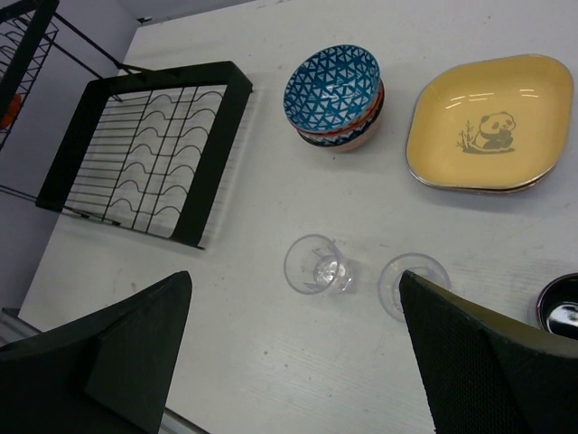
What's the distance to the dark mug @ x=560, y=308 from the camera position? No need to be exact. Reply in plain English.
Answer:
Looking through the camera, the dark mug @ x=560, y=308 is about 303mm away.
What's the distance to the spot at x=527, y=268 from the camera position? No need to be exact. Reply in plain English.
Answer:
Looking through the camera, the spot at x=527, y=268 is about 338mm away.
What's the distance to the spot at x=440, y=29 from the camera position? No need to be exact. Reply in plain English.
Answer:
Looking through the camera, the spot at x=440, y=29 is about 461mm away.
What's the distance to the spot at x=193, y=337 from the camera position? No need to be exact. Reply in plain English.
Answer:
Looking through the camera, the spot at x=193, y=337 is about 496mm away.
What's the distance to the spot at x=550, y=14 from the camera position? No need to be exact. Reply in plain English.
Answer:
Looking through the camera, the spot at x=550, y=14 is about 401mm away.
